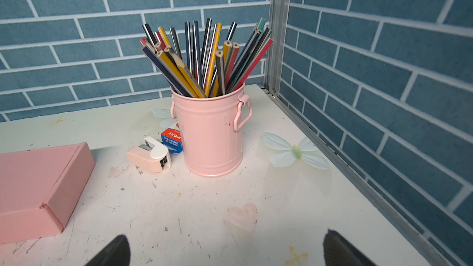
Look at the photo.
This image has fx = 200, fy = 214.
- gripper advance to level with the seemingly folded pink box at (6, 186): 5 inches
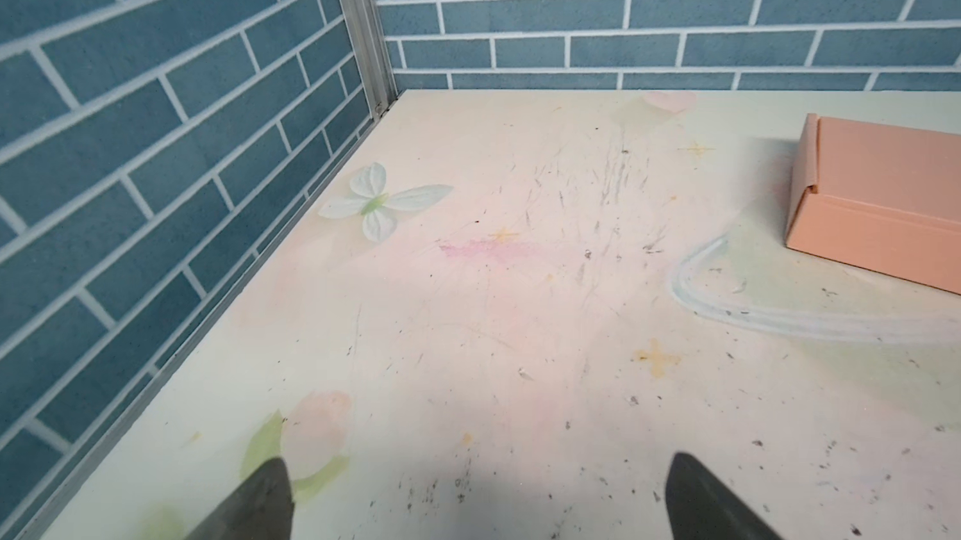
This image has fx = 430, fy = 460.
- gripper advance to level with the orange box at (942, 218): 6 inches
